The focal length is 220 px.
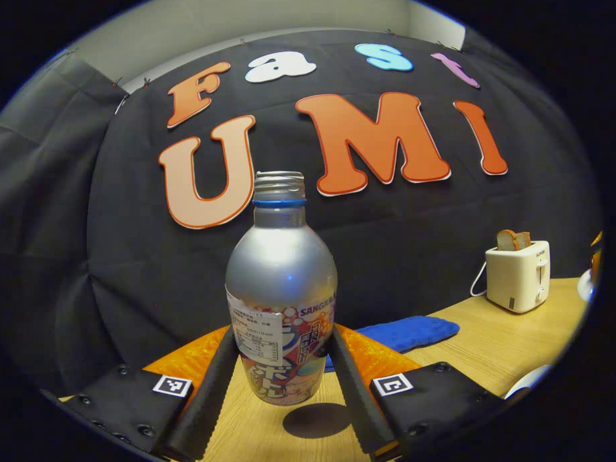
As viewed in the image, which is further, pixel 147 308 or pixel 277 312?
pixel 147 308

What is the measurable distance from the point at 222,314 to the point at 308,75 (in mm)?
883

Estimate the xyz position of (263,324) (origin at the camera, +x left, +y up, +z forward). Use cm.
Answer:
(2.0, -5.0, 9.0)

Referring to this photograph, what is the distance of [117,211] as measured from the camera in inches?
21.69

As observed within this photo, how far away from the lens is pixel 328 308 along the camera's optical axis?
10.2cm

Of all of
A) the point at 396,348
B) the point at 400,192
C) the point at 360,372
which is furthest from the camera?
the point at 400,192

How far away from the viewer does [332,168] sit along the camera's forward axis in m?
0.496

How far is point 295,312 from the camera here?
8.9 cm

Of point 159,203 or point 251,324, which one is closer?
point 251,324

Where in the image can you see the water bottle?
(281,285)

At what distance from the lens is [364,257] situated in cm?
48.8

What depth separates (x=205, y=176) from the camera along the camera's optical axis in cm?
54.3

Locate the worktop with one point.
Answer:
(512, 345)

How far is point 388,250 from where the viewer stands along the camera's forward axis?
487 mm

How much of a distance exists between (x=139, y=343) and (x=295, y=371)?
76.1cm

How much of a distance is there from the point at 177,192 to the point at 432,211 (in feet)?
2.346

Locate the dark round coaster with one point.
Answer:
(317, 419)

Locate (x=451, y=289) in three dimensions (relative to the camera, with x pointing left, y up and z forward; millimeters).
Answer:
(-412, -179, 482)

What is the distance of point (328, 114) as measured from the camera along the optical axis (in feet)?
1.651

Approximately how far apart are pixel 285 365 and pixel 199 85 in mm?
1036
